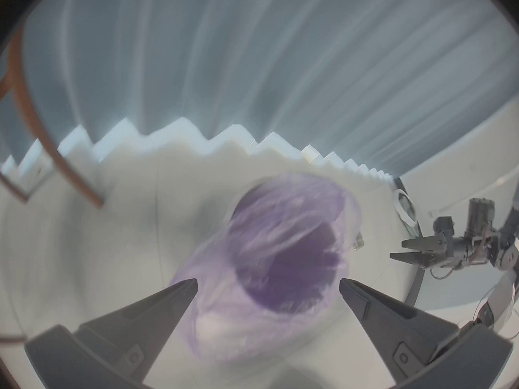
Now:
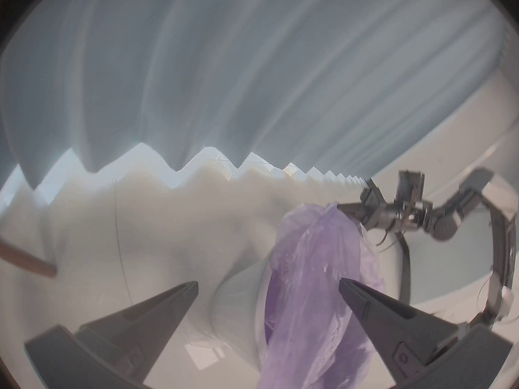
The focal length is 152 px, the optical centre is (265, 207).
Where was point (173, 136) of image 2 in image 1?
[207, 114]
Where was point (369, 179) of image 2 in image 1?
[397, 177]
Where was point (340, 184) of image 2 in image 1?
[362, 176]
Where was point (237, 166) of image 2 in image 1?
[258, 142]
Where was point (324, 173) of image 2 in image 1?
[344, 160]
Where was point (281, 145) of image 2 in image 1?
[298, 129]
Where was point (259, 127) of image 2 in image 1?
[277, 111]
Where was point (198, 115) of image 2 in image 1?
[225, 98]
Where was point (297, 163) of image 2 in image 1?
[315, 146]
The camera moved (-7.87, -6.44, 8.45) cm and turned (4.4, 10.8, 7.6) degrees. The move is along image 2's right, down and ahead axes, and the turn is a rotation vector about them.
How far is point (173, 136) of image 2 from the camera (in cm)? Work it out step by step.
Match in image 1: (207, 114)
Lens distortion: too large to triangulate
Depth: about 30.6 cm
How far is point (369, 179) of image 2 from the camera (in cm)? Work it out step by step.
Match in image 1: (397, 177)
Lens distortion: too large to triangulate
Depth: about 170.9 cm
